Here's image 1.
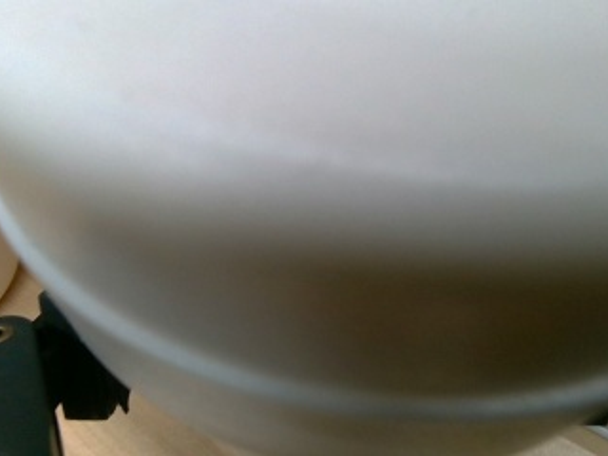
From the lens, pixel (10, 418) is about 5 cm away.
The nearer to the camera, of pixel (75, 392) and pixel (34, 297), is pixel (75, 392).
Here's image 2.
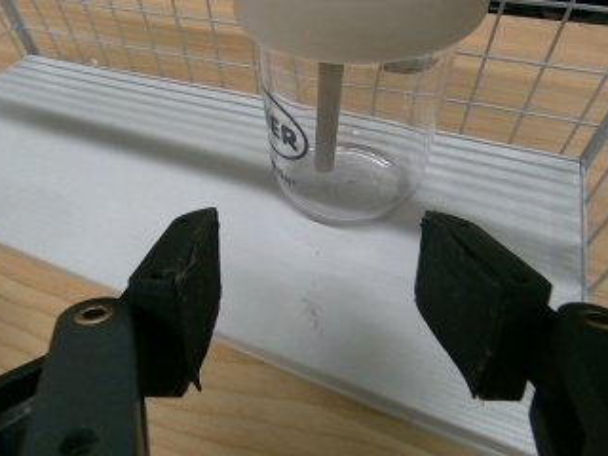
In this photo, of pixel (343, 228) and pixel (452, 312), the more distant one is pixel (343, 228).
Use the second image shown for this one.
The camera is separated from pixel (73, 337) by 6 cm.
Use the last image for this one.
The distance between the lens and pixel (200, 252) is 9 cm.
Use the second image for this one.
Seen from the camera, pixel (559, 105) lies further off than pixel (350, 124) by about 13 cm.
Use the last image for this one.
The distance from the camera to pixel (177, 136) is 24 cm.
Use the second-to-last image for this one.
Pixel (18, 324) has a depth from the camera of 7 cm.
